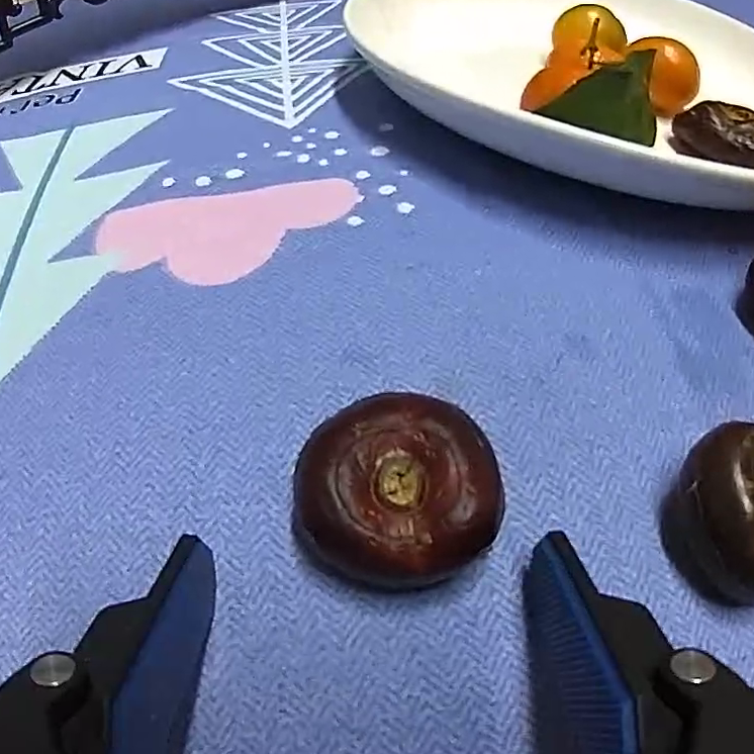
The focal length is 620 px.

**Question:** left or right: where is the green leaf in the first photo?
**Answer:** right

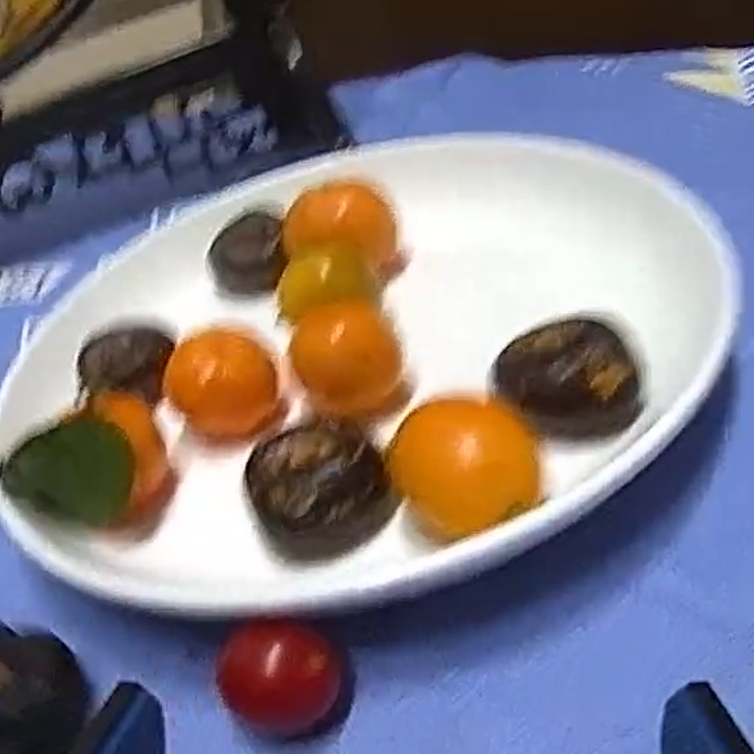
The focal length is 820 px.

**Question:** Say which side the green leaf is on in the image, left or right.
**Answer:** left

